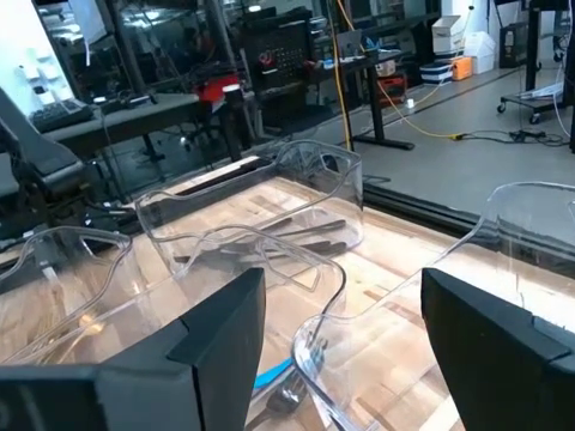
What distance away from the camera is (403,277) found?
404 millimetres

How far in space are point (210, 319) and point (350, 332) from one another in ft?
0.99

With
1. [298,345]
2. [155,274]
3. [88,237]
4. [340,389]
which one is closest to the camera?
[298,345]

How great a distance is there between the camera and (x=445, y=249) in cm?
42.3

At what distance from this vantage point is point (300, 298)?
413 millimetres

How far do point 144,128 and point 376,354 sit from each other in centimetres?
91.9

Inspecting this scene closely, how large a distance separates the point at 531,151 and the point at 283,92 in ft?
6.06

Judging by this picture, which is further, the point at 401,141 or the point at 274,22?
the point at 401,141

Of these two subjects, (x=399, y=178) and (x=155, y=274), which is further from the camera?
(x=399, y=178)

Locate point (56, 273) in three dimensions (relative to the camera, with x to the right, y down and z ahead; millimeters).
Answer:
(-345, 87, 602)

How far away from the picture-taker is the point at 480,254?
0.41 m

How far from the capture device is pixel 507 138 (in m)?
3.02

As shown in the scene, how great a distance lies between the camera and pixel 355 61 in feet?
9.10

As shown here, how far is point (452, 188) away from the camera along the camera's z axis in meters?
2.49

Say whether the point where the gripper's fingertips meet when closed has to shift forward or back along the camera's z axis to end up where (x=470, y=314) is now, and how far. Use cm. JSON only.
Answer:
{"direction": "back", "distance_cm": 3.2}

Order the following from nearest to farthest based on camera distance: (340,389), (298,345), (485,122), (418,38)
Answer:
(298,345) → (340,389) → (485,122) → (418,38)

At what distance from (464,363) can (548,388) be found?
25 millimetres

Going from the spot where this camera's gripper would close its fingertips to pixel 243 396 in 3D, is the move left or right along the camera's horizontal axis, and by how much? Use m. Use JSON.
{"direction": "left", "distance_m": 0.027}

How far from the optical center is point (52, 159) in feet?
1.89

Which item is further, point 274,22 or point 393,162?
point 393,162

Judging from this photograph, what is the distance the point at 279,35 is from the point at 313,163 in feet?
6.44

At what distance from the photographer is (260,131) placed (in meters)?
3.29

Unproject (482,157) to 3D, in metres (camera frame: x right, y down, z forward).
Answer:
(1.454, -0.433, 2.804)

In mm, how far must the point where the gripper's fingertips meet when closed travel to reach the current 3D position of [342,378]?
234

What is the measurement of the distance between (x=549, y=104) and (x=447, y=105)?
1.21 meters

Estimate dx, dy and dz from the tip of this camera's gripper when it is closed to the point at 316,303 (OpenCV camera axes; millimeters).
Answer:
(13, 72, 290)

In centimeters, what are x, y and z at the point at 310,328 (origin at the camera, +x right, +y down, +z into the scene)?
(1.4, 6.5, 22.4)
